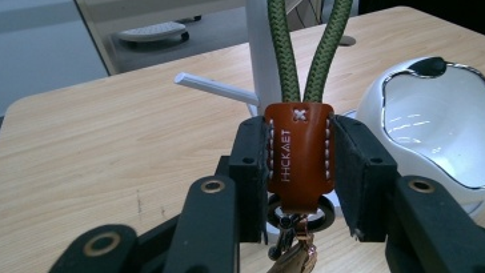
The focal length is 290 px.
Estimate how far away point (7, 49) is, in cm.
111.3
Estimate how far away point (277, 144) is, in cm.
9.7
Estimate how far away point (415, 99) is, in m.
0.29
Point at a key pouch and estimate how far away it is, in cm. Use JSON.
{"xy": [300, 161], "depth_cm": 9.5}
